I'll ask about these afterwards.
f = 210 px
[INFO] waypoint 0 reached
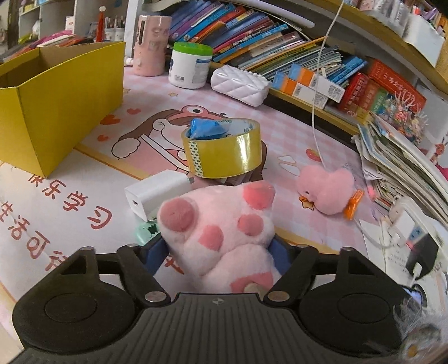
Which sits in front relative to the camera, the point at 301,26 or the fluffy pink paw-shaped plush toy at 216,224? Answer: The fluffy pink paw-shaped plush toy at 216,224.
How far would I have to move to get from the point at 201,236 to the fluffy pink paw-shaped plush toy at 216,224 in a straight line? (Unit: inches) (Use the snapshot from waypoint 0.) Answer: 0.4 inches.
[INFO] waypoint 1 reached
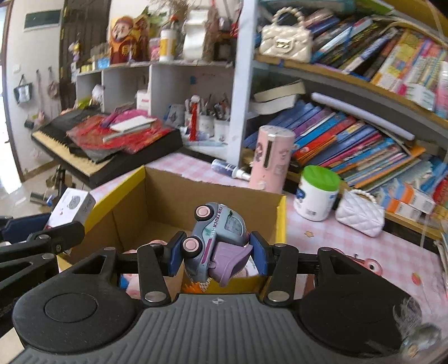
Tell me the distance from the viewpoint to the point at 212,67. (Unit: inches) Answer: 32.1 inches.
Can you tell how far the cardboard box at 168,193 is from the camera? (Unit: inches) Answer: 13.8 inches.
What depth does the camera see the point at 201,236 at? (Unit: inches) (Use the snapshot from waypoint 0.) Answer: 4.5 inches.
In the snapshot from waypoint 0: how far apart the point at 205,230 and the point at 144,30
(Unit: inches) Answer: 19.1 inches.
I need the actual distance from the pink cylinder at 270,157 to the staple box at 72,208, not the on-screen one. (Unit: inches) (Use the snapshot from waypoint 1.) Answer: 15.1 inches.
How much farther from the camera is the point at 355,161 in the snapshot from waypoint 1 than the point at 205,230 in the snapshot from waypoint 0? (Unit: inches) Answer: 14.4 inches.
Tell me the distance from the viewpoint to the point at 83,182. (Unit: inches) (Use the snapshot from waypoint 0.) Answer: 8.0 inches.
